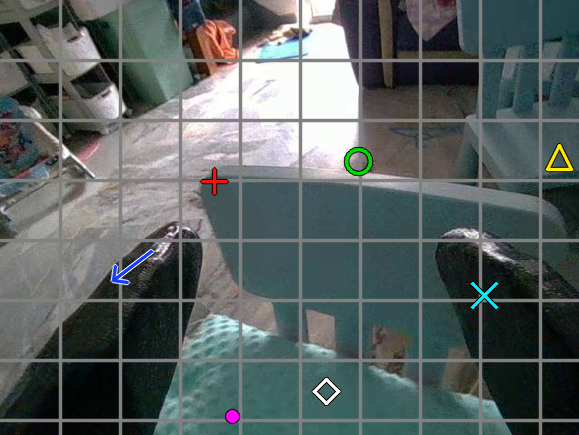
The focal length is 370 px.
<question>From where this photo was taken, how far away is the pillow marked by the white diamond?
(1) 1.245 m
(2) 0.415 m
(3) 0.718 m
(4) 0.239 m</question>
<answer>(2)</answer>
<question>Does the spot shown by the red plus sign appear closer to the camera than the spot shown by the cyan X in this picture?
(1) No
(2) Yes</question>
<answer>(1)</answer>
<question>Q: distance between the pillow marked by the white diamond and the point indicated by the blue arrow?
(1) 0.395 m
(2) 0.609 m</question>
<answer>(1)</answer>
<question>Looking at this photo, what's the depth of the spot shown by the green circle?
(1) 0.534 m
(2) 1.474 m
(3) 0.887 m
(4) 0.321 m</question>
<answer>(2)</answer>
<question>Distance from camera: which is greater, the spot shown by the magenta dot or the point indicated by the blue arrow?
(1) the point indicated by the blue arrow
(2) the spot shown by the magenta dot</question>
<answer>(2)</answer>
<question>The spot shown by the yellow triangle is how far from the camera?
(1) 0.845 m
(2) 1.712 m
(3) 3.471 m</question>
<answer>(1)</answer>
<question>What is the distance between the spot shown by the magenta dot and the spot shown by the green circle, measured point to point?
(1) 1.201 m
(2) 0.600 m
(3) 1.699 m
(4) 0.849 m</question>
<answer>(1)</answer>
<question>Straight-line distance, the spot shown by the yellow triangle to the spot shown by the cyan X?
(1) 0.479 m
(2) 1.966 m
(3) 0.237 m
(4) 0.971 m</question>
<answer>(4)</answer>
